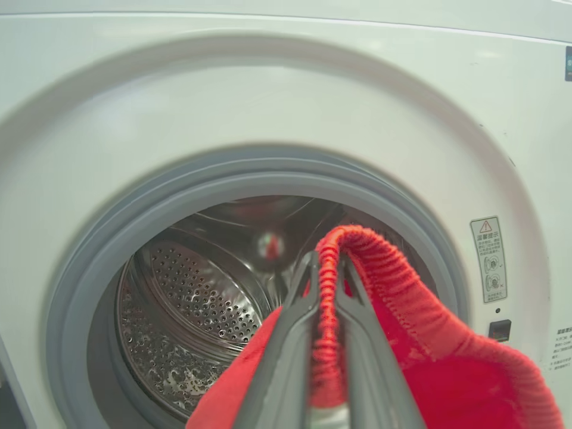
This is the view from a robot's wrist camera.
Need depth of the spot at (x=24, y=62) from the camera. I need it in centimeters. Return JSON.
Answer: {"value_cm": 14.4}
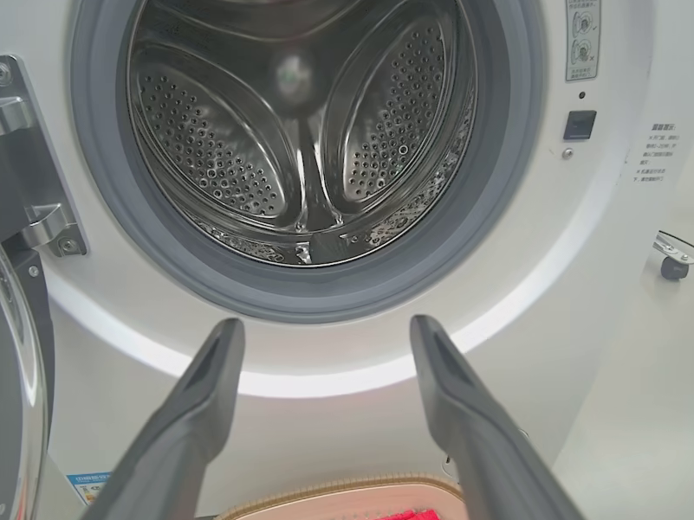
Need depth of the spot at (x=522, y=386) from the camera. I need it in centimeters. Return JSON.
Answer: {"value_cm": 43.2}
